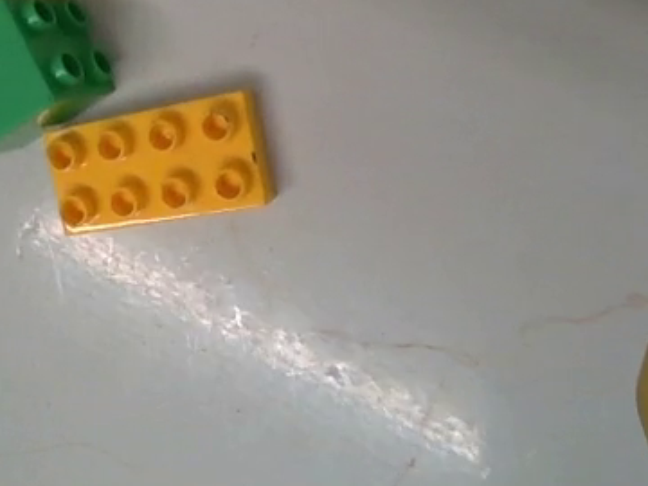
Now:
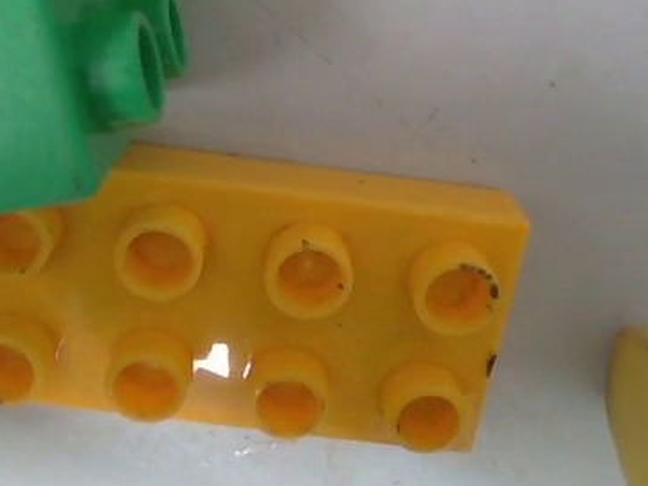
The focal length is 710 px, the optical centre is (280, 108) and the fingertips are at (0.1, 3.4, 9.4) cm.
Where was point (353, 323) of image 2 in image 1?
[185, 152]
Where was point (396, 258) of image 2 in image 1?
[192, 122]
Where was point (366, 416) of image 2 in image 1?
[206, 193]
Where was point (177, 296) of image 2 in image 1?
[121, 162]
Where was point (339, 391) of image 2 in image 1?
[190, 183]
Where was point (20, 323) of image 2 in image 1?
[73, 189]
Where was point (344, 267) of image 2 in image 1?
[172, 131]
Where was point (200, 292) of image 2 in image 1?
[129, 158]
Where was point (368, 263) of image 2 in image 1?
[183, 127]
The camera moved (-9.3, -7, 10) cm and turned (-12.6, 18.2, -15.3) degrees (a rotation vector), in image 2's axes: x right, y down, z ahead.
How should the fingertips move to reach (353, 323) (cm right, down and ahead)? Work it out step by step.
Match in image 1: (185, 152)
Lens distortion: small
Without the rotation = (185, 152) rotated by (12.6, -18.2, 15.3) degrees = (-52, -71)
Shift in x = -52 - 353 = -405 px
Pixels from centre = -52 - 280 = -332 px
Depth = (focal length * move right - pixels from centre * move ahead) / shift = (710 * (-9.3) - (-332) * 10) / (-405) = (-6603 - (-3320)) / (-405) = -3283 / (-405) = 8.1 cm
Right of the camera = (x - centre x) * depth / focal length = (353 - 280) * 8.1 / 710 = 0.8 cm
Down from the camera = (y - centre y) * depth / focal length = (323 - 108) * 8.1 / 710 = 2.5 cm
From the fingertips = (right, down, depth) - fingertips = (0.8, 2.5, 8.1) - (0.1, 3.4, 9.4) = (0.7, -0.9, -1.3) cm
Between the fingers? maybe
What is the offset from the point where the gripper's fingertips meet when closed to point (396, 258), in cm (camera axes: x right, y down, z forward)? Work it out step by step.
Match in image 1: (192, 122)
Lens distortion: small
Without the rotation = (192, 122) rotated by (12.6, -18.2, 15.3) degrees = (-37, -102)
Shift in x = -37 - 396 = -433 px
Pixels from centre = -37 - 280 = -317 px
Depth = (focal length * move right - pixels from centre * move ahead) / shift = (710 * (-9.3) - (-317) * 10) / (-433) = (-6603 - (-3170)) / (-433) = -3433 / (-433) = 7.9 cm
Right of the camera = (x - centre x) * depth / focal length = (396 - 280) * 7.9 / 710 = 1.3 cm
Down from the camera = (y - centre y) * depth / focal length = (258 - 108) * 7.9 / 710 = 1.7 cm
From the fingertips = (right, down, depth) - fingertips = (1.3, 1.7, 7.9) - (0.1, 3.4, 9.4) = (1.2, -1.7, -1.5) cm
Between the fingers? no
